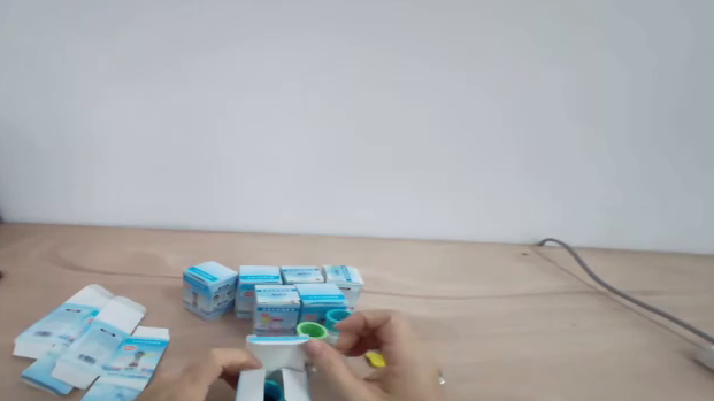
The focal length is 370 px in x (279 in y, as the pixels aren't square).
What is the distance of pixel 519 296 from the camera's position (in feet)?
1.854

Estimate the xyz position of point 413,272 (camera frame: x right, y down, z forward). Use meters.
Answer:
(0.085, 0.146, 0.591)

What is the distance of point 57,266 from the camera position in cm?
42.5

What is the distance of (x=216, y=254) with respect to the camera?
21.35 inches

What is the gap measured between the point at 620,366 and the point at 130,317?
0.519 meters

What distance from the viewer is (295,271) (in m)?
0.402

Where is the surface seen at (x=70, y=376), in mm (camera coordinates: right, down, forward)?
(-239, 198, 236)

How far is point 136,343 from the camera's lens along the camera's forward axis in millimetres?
304

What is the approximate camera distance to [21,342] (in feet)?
0.816

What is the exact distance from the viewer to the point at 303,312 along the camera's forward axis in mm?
345

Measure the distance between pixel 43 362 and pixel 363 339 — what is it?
27.5 cm

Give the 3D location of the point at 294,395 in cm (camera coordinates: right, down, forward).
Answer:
(-3.6, 16.9, 21.7)

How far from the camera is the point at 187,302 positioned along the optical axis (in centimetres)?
36.9

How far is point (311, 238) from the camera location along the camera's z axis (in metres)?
0.716

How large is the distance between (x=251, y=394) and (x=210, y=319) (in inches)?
7.17

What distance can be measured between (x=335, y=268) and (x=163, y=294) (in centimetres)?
22.9
